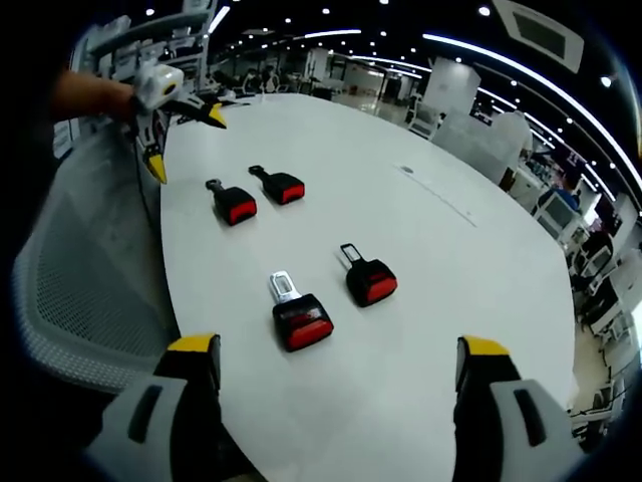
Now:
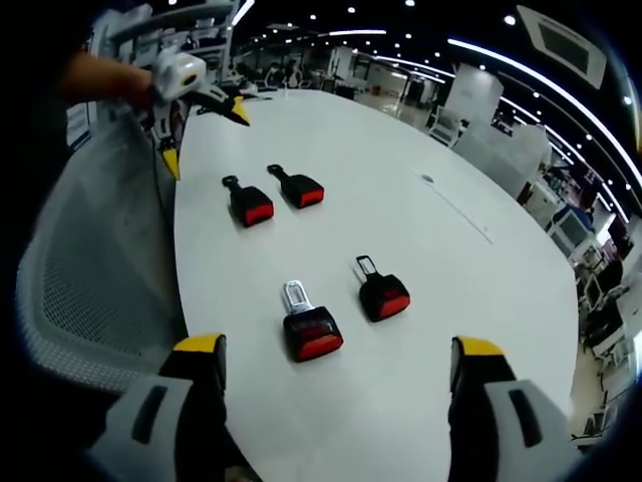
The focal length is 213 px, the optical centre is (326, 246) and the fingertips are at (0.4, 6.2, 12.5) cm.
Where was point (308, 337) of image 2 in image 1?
[298, 324]
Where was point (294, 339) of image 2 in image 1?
[284, 328]
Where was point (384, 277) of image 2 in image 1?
[369, 262]
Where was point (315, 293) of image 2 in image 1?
[301, 282]
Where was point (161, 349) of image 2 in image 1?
[155, 347]
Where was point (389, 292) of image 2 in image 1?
[375, 276]
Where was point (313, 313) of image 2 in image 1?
[301, 301]
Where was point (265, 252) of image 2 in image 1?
[250, 248]
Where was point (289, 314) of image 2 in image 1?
[277, 304]
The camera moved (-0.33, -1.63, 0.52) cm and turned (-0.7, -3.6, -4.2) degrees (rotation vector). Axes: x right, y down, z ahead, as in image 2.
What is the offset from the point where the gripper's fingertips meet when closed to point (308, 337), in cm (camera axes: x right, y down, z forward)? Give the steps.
In image 1: (298, 324)
Lens distortion: too large to triangulate
Depth ≈ 18.6 cm
Right of the camera ≈ -1.6 cm
Down from the camera ≈ 8.5 cm
Offset = (right, down, depth) − fingertips = (-1.6, 8.5, 18.6) − (0.4, 6.2, 12.5) = (-2.0, 2.3, 6.1) cm
Between the fingers? no
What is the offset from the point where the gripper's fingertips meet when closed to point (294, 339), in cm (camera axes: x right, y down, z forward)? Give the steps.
In image 1: (284, 328)
Lens distortion: too large to triangulate
Depth ≈ 18.6 cm
Right of the camera ≈ -3.0 cm
Down from the camera ≈ 8.8 cm
Offset = (right, down, depth) − fingertips = (-3.0, 8.8, 18.6) − (0.4, 6.2, 12.5) = (-3.4, 2.6, 6.1) cm
Between the fingers? no
